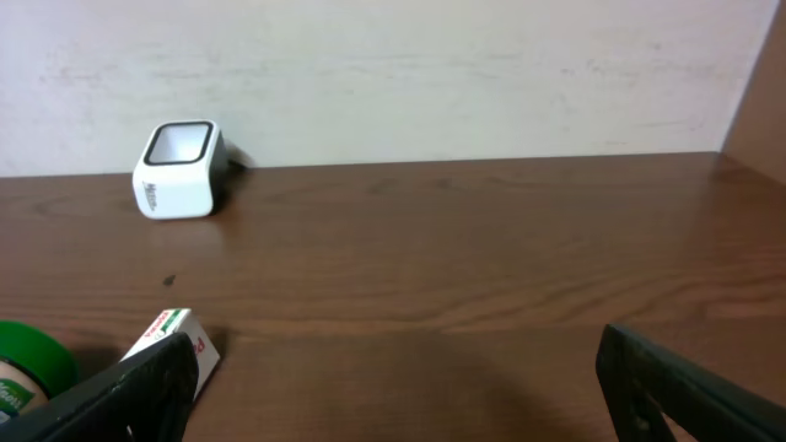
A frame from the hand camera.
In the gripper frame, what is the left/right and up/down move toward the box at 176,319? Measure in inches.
5.6in left and 3.9in down
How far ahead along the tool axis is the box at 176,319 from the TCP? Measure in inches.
5.5in
